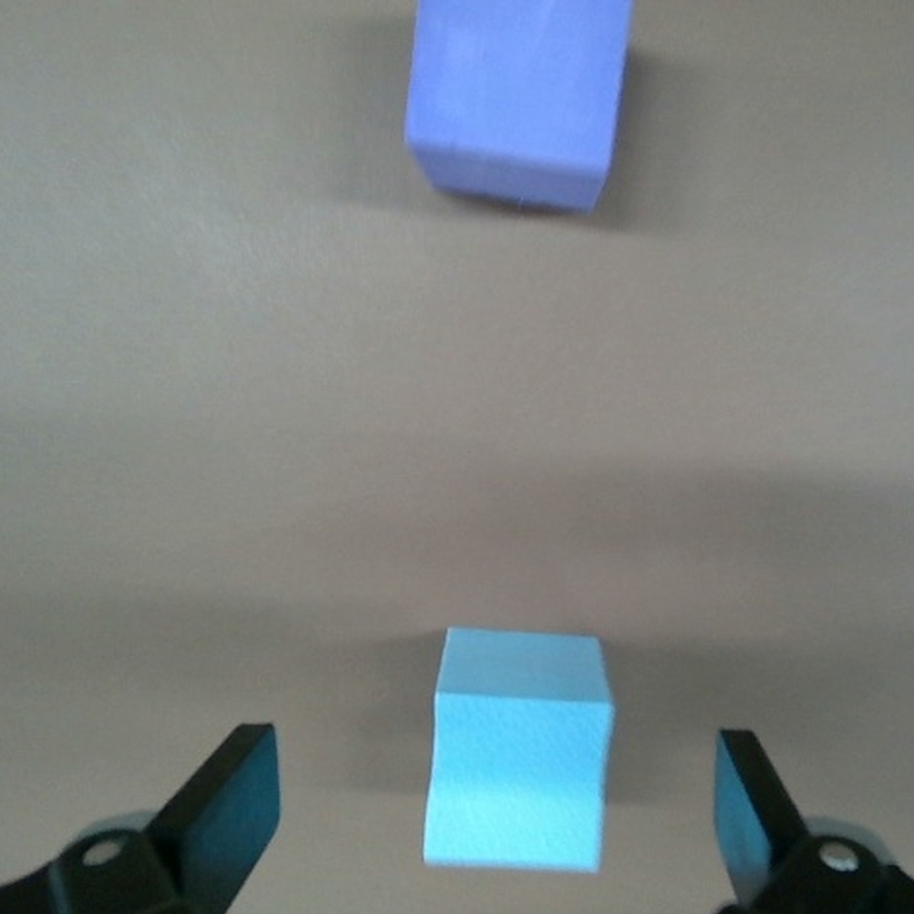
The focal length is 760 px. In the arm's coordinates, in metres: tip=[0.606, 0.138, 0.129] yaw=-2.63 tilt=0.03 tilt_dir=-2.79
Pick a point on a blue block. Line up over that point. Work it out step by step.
Blue block: at (524, 707)
Spot straight below the gripper: (512, 581)
Gap right in the picture ≈ 0.005 m
Gap up in the picture ≈ -0.027 m
Picture right, in the arm's axes = (cos(yaw), sin(yaw)) = (cos(-2.63), sin(-2.63)) = (-0.872, -0.490)
Picture up, in the arm's axes = (-sin(yaw), cos(yaw)) = (0.490, -0.872)
Move = gap right × picture right + gap up × picture up = 0.005 × (-0.872, -0.490) + (-0.027) × (0.490, -0.872) = (-0.018, 0.021) m
New position = tip + move = (0.606, 0.138) + (-0.018, 0.021) = (0.588, 0.159) m
Length of the move = √((-0.018)² + 0.021²) = 0.028 m
Lined up before the move (within 0.02 m)? 0.028 ≥ 0.02, so no
